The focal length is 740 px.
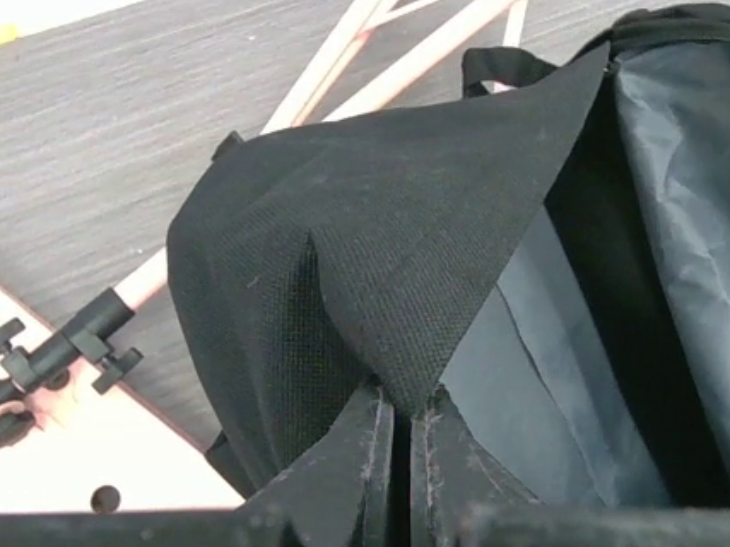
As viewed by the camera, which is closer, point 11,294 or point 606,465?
point 606,465

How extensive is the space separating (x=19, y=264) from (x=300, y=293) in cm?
49.5

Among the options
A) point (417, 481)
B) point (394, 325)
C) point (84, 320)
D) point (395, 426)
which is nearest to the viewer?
point (417, 481)

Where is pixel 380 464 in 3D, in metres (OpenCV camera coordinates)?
(0.002, 0.025, 0.095)

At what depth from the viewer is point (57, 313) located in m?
0.566

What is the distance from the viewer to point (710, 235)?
10.78 inches

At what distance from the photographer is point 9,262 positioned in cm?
58.1

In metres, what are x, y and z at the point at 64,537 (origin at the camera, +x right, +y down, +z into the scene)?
(-0.014, 0.012, 0.034)

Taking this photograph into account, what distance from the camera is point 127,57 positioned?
64.3 centimetres

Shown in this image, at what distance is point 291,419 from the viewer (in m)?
0.148

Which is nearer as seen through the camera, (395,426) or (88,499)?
(395,426)

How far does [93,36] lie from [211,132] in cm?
14.2

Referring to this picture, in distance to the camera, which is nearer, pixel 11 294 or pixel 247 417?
pixel 247 417

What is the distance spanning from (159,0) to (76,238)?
9.01 inches

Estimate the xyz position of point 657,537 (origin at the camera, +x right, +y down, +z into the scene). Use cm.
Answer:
(1.3, 1.2, 3.2)

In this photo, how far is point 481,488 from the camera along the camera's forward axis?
86 millimetres

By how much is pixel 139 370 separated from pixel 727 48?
441mm

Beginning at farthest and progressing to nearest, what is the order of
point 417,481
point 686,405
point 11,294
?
point 11,294 → point 686,405 → point 417,481

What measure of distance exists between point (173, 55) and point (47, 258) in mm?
202

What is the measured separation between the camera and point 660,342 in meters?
0.308

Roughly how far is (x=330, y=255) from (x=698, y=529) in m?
0.121

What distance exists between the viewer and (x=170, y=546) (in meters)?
0.033

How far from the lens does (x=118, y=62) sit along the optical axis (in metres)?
0.642
